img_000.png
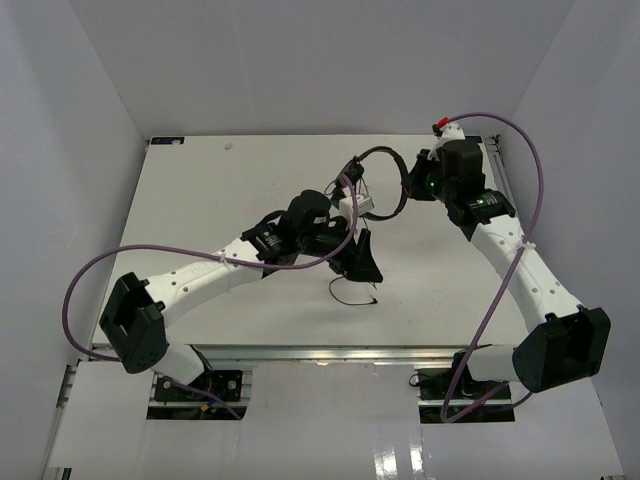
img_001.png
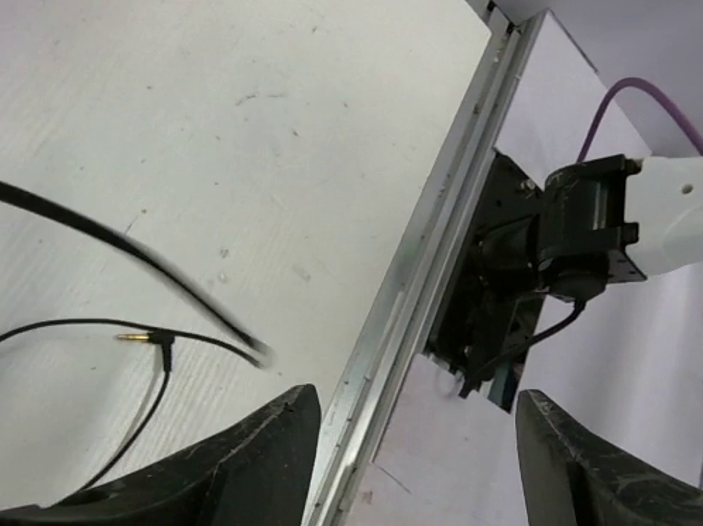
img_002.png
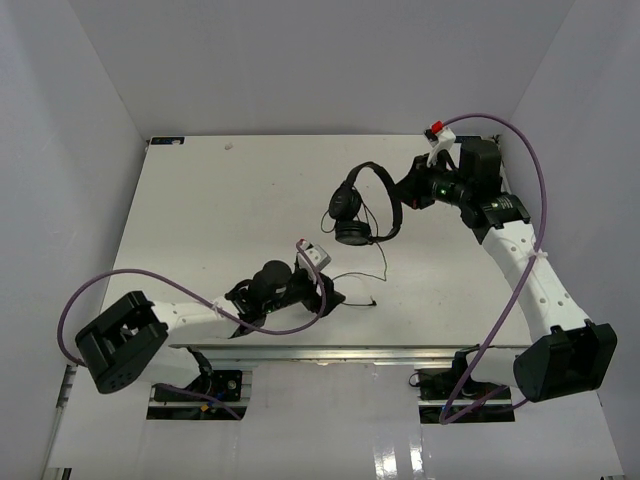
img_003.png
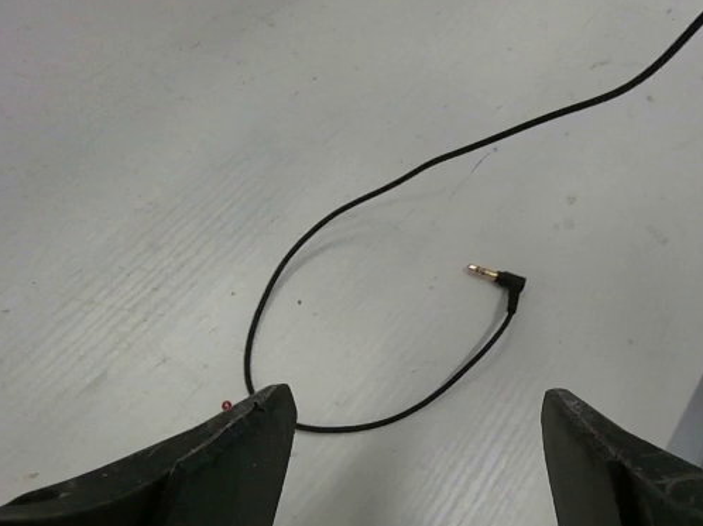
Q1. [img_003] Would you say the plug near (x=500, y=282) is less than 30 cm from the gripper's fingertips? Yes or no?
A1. yes

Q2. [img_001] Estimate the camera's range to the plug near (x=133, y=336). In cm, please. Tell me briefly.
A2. Somewhere near 30 cm.

